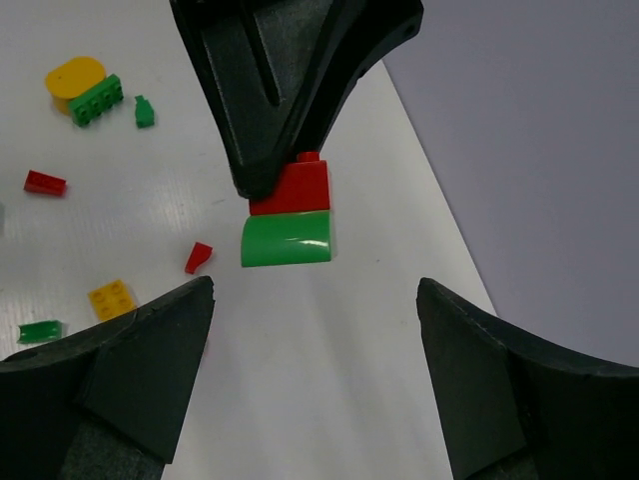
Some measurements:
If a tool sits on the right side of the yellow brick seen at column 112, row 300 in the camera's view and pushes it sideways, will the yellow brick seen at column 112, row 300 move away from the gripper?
yes
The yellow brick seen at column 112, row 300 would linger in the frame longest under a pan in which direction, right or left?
left
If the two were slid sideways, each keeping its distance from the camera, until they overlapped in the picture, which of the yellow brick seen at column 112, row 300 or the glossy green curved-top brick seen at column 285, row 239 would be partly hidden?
the yellow brick
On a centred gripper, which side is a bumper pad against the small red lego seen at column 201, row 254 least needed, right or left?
right
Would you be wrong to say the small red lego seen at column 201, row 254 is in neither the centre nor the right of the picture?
no
